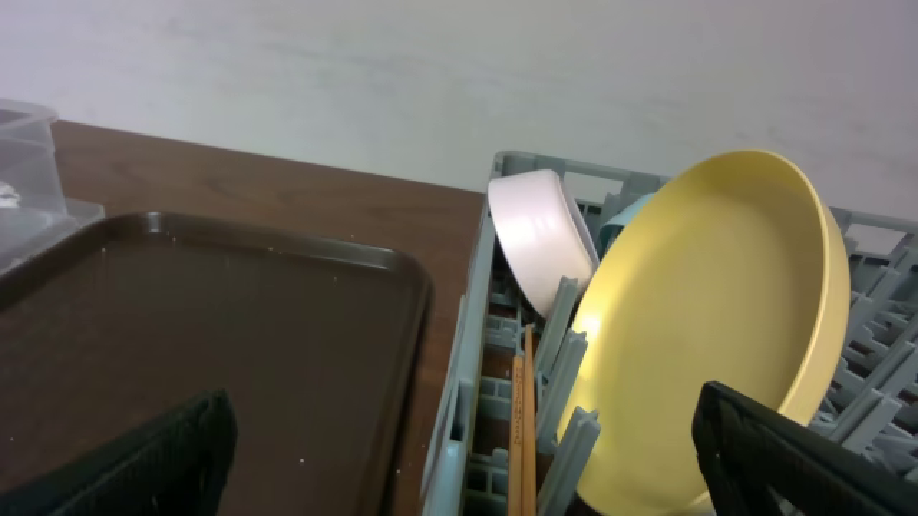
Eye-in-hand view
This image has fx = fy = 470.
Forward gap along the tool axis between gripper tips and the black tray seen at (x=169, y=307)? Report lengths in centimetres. around 22.6 centimetres
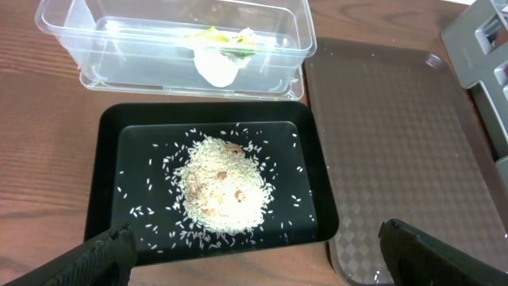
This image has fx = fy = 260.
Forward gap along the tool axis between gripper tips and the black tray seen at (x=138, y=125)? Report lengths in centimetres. around 24.9 centimetres
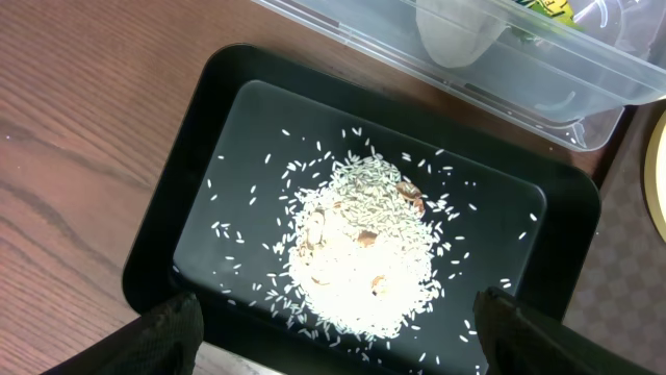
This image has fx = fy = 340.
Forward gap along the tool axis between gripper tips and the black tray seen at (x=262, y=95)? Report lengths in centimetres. around 18.8 centimetres
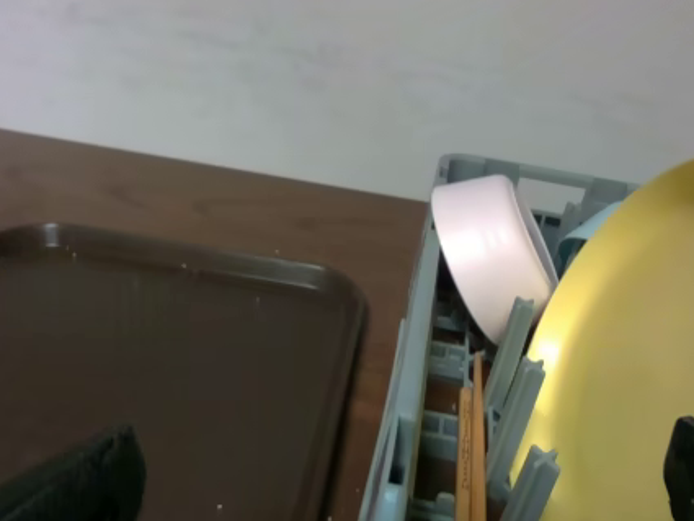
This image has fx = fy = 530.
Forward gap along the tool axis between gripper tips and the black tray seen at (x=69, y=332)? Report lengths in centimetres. around 22.6 centimetres
